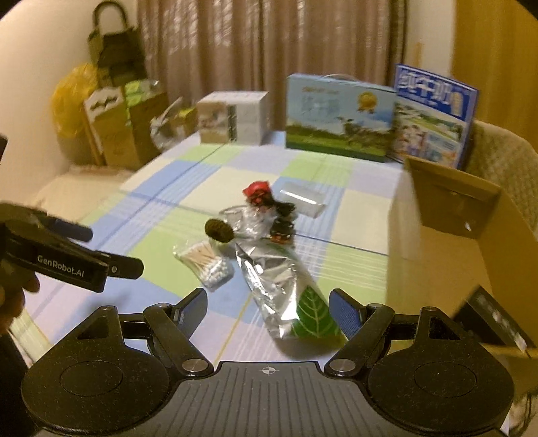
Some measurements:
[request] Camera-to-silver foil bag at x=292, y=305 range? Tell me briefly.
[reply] 25.0 cm or so.
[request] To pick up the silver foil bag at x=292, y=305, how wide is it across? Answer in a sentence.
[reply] I'd say 7.1 cm.
